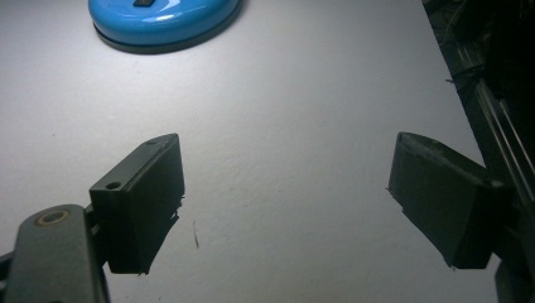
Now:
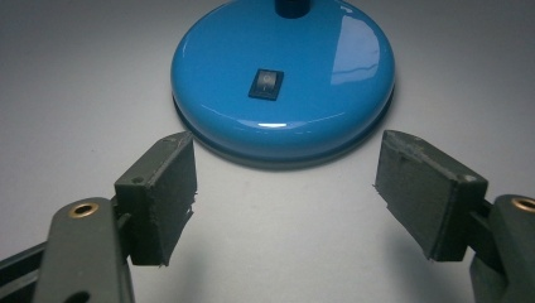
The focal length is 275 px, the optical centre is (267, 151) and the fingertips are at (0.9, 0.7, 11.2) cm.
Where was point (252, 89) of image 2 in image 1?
[137, 0]
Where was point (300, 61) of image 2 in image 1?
out of view
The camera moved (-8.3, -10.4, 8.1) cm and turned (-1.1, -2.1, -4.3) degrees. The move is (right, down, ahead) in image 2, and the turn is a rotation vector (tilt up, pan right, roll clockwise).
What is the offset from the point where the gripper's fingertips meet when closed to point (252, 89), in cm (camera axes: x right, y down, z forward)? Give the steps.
In image 1: (137, 0)
Lens distortion: small
With the camera's turn undone = (137, 0) rotated by (1.1, 2.1, 4.3) degrees = (160, -13)
Disparity in y = -13 - 89 = -102 px
Pixels from centre = -13 - 151 = -164 px
Depth = (focal length * move down - pixels from centre * move ahead) / disparity = (275 * (-10.4) - (-164) * 8.1) / (-102) = (-2860 - (-1328.4)) / (-102) = -1531.6 / (-102) = 15.0 cm
Right of the camera = (x - centre x) * depth / focal length = (252 - 267) * 15.0 / 275 = -0.8 cm
Down from the camera = (y - centre y) * depth / focal length = (89 - 151) * 15.0 / 275 = -3.4 cm
Offset = (right, down, depth) - fingertips = (-0.8, -3.4, 15.0) - (0.9, 0.7, 11.2) = (-1.7, -4.1, 3.8) cm
Would the fingertips close on that exact spot? no
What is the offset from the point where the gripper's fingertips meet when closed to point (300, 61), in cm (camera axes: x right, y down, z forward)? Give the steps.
In image 1: out of view, so can't triangulate
Depth by eye ~ 16.0 cm
Right of the camera = (x - centre x) * depth / focal length = (300 - 267) * 16.0 / 275 = 1.9 cm
Down from the camera = (y - centre y) * depth / focal length = (61 - 151) * 16.0 / 275 = -5.2 cm
Offset = (right, down, depth) - fingertips = (1.9, -5.2, 16.0) - (0.9, 0.7, 11.2) = (1.0, -5.9, 4.8) cm
Would the fingertips close on that exact spot? no
